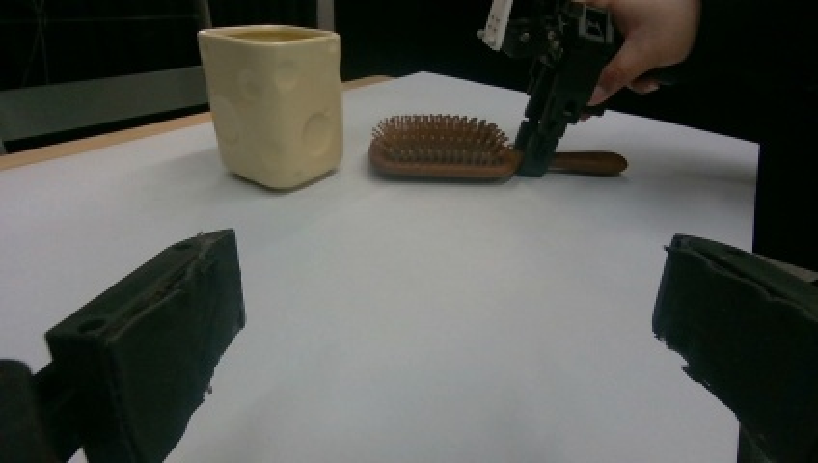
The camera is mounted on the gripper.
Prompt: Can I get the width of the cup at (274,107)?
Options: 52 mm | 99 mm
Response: 99 mm

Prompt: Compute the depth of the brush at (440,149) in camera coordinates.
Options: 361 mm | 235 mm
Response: 361 mm

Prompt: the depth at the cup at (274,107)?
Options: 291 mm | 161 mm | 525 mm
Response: 291 mm

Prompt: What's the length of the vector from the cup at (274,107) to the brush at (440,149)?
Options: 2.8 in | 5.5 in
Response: 5.5 in

